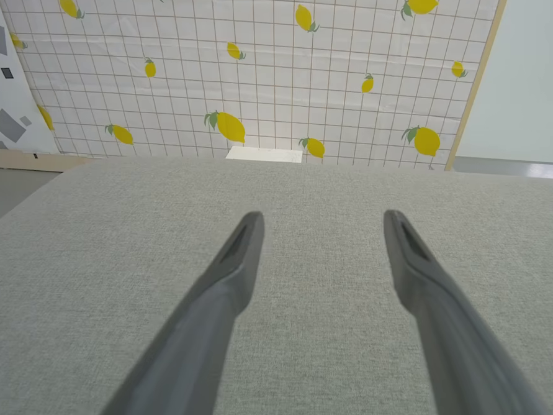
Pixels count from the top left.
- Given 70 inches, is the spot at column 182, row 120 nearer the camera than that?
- yep
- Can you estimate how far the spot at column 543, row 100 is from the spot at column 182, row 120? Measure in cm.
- The distance is about 117.2 centimetres.
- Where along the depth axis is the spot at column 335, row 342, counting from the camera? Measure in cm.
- Estimated at 19.8 centimetres.
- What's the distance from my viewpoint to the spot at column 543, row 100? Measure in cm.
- It's about 89.3 centimetres away.
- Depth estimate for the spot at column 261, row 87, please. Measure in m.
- I'd say 0.829 metres.
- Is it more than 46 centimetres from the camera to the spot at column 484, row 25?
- yep
